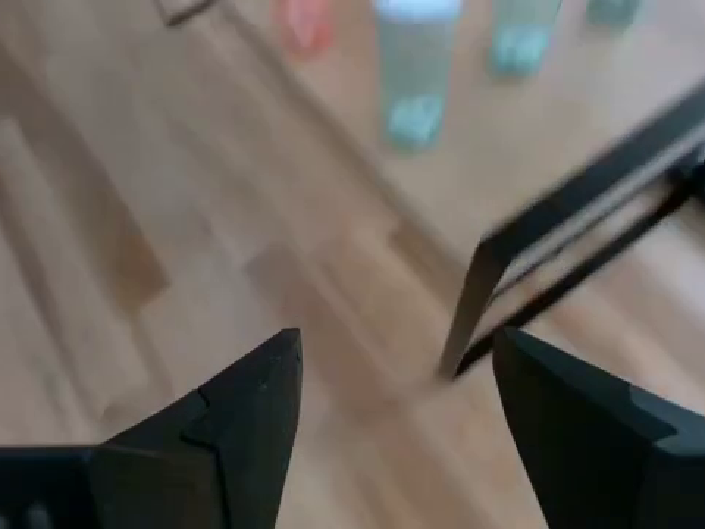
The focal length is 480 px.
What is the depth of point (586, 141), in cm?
18.1
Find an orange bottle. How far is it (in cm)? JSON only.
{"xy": [303, 24], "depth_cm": 20.0}
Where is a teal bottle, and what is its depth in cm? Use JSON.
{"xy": [516, 52], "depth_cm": 18.9}
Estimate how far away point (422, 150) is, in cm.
18.3
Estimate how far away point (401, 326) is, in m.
0.308
